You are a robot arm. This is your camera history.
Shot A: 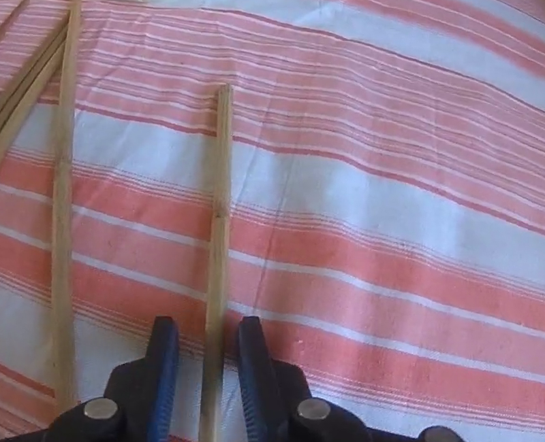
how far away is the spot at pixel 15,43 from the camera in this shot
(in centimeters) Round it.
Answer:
The spot at pixel 15,43 sits about 18 centimeters away.
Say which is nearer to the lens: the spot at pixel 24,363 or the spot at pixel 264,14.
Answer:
Closer: the spot at pixel 24,363
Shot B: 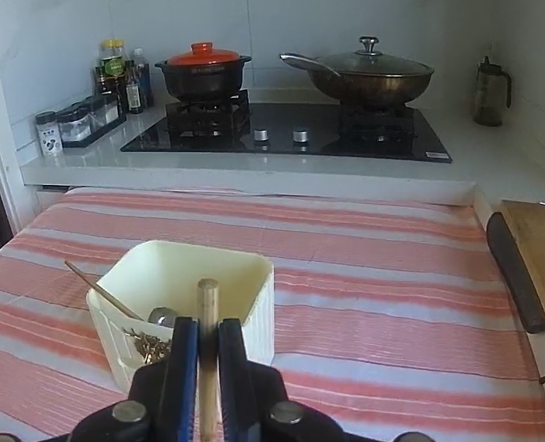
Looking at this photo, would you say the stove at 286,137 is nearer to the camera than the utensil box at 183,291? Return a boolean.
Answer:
false
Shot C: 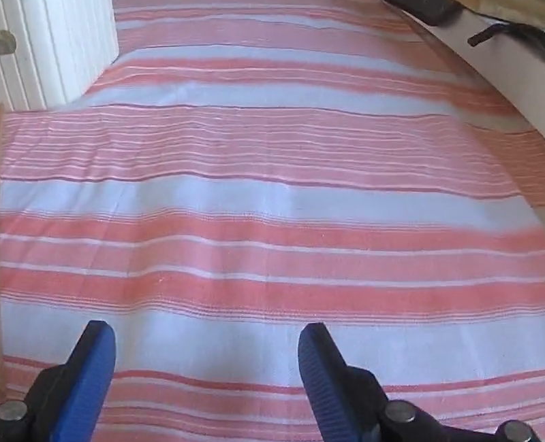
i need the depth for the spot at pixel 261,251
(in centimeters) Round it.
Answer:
The depth is 17 centimeters.
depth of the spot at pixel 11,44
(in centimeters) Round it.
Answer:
That's 22 centimeters.
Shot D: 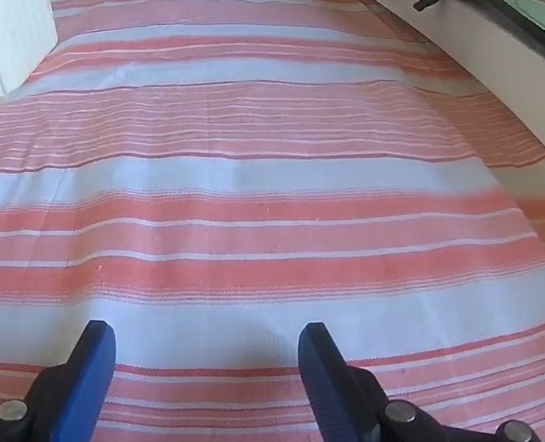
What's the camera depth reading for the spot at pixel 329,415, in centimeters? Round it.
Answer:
I'd say 9 centimeters.
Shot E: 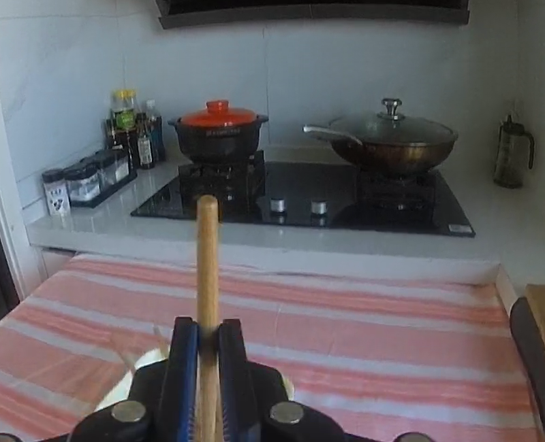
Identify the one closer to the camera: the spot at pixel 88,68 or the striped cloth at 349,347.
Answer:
The striped cloth at 349,347 is in front.
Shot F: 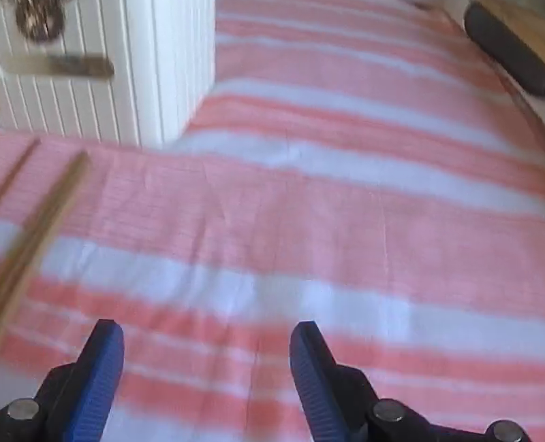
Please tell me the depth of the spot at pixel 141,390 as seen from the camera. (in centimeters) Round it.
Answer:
It's roughly 15 centimeters from the lens.
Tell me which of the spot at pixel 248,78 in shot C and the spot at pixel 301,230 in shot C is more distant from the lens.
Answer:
Farther: the spot at pixel 248,78 in shot C
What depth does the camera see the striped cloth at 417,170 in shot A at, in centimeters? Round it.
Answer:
Around 16 centimeters.
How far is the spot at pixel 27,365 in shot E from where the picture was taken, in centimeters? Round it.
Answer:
Approximately 52 centimeters.
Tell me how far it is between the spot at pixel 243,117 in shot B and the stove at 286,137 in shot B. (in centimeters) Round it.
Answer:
About 19 centimeters, straight-line.
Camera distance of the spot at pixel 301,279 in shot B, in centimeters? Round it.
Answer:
Maybe 59 centimeters.
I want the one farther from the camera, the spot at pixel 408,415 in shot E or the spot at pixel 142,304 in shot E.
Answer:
Farther: the spot at pixel 142,304 in shot E
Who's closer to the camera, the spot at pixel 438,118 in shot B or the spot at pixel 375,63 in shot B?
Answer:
The spot at pixel 375,63 in shot B, it seems.
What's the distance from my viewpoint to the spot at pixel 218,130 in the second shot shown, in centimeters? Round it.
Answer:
Depth: 101 centimeters.
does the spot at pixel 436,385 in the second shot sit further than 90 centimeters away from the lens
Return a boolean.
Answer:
false
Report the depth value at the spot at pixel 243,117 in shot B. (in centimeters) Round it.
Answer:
It's 110 centimeters away.
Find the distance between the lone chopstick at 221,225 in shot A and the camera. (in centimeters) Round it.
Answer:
14 centimeters from the camera.
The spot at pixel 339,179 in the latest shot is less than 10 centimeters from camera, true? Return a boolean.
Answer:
false
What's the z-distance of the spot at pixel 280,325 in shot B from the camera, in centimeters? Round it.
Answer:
50 centimeters.
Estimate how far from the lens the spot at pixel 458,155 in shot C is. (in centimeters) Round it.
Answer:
Maybe 24 centimeters.
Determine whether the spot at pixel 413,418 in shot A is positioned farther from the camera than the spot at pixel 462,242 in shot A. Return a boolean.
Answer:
false
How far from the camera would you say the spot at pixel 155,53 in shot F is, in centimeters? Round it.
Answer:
Estimated at 22 centimeters.
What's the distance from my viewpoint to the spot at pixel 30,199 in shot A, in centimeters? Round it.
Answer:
About 14 centimeters.
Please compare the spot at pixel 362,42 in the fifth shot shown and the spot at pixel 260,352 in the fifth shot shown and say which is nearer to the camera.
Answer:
The spot at pixel 260,352 in the fifth shot shown is nearer.
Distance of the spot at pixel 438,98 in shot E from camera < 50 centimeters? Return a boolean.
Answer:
false
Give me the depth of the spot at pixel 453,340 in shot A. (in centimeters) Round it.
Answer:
Its depth is about 13 centimeters.
